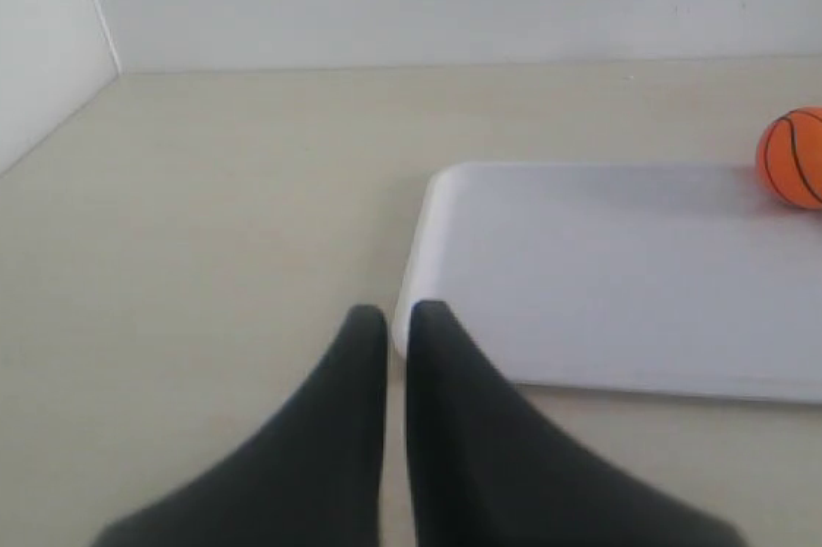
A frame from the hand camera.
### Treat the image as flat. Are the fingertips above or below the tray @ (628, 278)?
In the image, the fingertips are below the tray @ (628, 278).

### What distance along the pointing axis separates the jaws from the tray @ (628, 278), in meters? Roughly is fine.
The tray @ (628, 278): 0.25 m.

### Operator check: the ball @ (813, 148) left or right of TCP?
From what I can see, right.

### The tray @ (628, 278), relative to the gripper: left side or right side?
Right, judging by the image.

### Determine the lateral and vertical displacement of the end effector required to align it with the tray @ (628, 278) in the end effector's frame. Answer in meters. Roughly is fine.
To center the tray @ (628, 278) on the tool axis, the gripper moves 0.12 m to the right and 0.11 m down.

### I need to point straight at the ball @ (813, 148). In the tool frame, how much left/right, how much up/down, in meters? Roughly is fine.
Go 0.23 m to the right and 0.05 m down.

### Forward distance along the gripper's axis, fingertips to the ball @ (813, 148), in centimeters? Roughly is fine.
Approx. 29 cm.

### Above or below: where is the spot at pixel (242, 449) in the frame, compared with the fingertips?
In the frame, the spot at pixel (242, 449) is below the fingertips.

